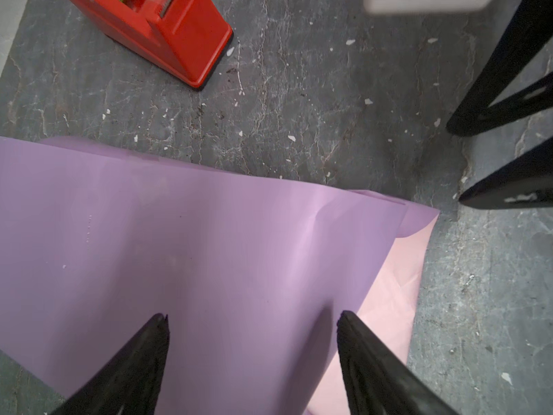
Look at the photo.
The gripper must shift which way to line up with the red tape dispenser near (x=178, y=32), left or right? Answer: left
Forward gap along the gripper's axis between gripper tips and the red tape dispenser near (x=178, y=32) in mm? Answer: 147
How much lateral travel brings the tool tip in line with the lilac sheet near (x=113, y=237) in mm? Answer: 78 left
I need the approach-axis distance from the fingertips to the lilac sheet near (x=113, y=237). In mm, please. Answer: 49
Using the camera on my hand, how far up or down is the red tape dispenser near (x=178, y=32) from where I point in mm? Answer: 113 up
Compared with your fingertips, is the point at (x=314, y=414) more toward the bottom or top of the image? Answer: bottom
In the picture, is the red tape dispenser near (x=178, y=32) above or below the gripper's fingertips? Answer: above
